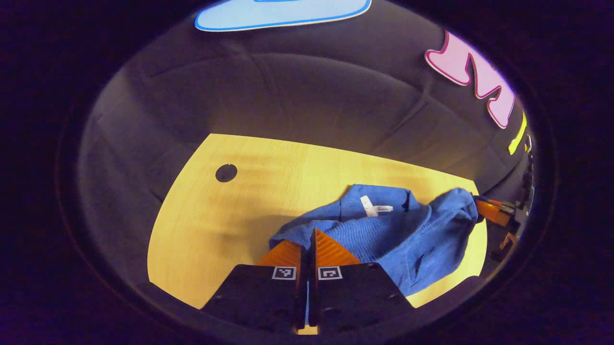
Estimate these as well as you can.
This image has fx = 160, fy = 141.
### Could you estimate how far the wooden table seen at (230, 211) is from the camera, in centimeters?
approx. 29.5 cm

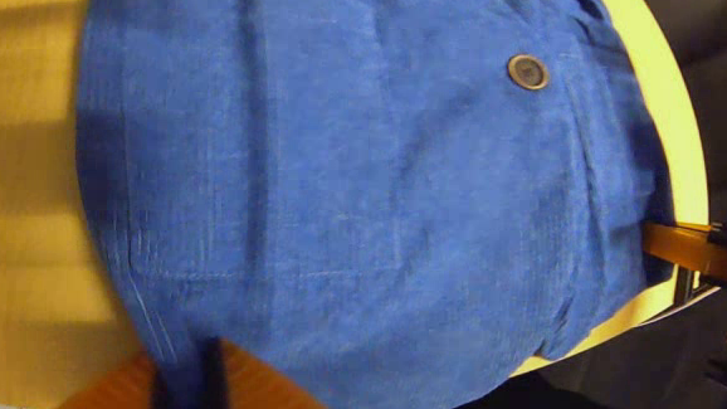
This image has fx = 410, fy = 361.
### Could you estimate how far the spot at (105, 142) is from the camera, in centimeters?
approx. 10.9 cm

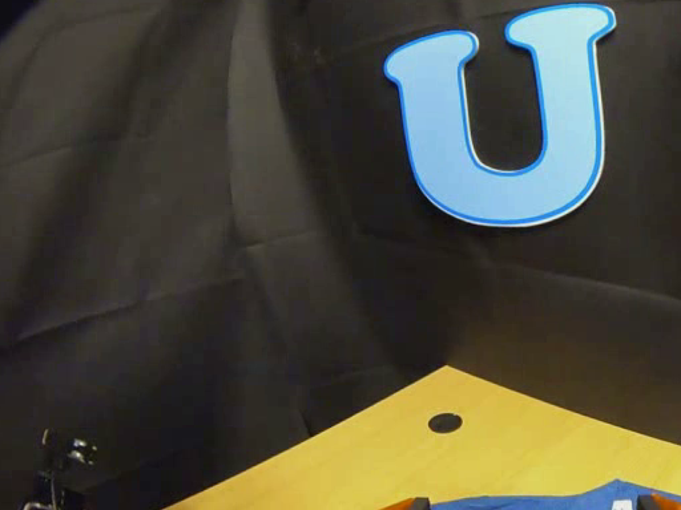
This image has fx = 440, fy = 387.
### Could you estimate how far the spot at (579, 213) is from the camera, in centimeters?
approx. 42.9 cm

